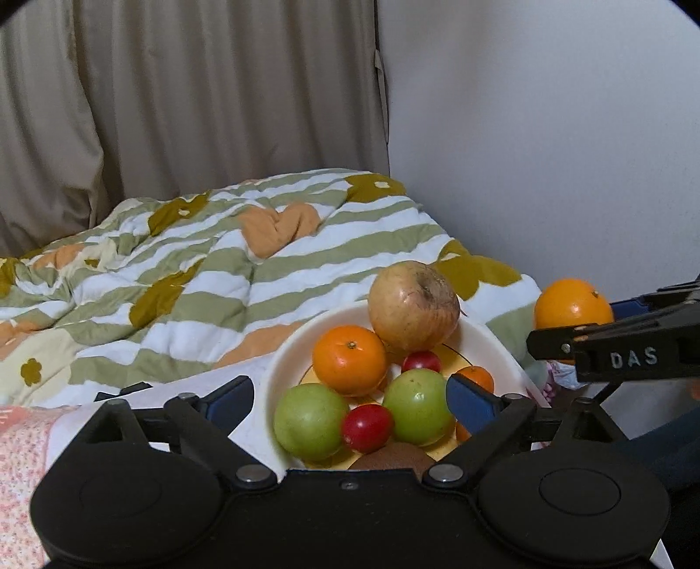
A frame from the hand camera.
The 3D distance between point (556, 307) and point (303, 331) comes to 19.2 centimeters.
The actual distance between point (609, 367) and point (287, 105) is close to 131.7 centimeters.
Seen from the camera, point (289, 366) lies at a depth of 25.6 centimeters.
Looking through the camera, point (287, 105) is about 108.5 centimeters away.
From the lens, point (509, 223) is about 76.0 centimeters away.
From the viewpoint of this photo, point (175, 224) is 90.1 centimeters away.
